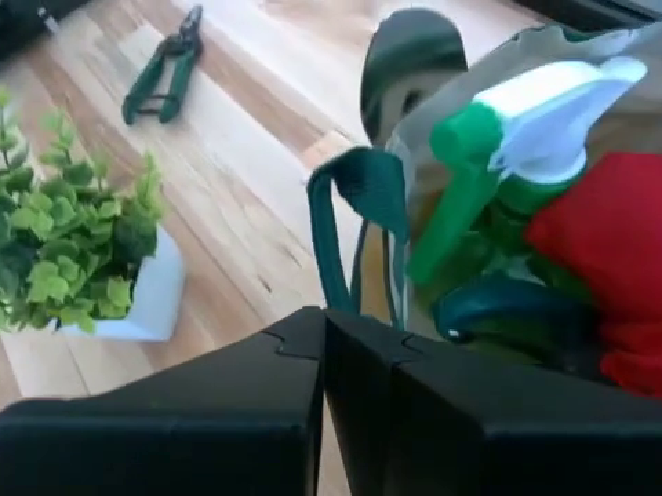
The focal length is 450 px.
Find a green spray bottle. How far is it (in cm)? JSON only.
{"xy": [508, 145], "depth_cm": 13.1}
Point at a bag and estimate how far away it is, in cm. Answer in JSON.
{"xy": [388, 177], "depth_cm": 15.1}
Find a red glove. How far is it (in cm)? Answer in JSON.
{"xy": [628, 229], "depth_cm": 15.2}
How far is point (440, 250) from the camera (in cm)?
16.8
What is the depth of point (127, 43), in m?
0.474
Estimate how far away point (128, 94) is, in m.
0.410
